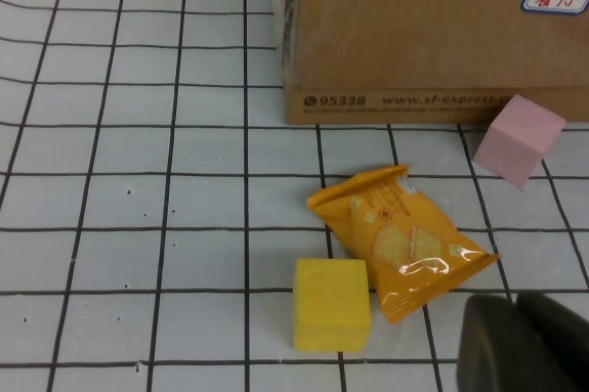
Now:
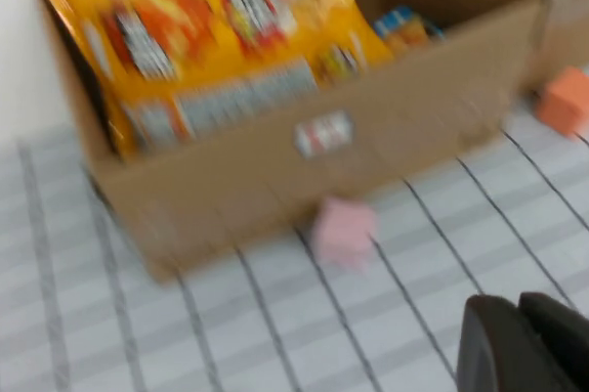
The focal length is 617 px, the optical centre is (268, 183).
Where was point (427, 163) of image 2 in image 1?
out of view
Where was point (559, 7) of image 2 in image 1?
out of view
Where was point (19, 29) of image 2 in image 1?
out of view
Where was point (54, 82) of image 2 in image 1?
out of view
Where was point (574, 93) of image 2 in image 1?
out of view
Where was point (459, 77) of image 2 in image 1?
out of view
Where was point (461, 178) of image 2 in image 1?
out of view
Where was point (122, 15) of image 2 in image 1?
out of view
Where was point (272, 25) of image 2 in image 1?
out of view
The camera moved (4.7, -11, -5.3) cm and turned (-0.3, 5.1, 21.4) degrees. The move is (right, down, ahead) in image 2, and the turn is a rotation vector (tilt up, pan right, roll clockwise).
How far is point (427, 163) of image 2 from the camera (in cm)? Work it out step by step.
In image 1: out of view, so can't triangulate
Estimated depth: about 49.9 cm
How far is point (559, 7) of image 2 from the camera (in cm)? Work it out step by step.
In image 1: out of view, so can't triangulate
Estimated depth: about 47.9 cm
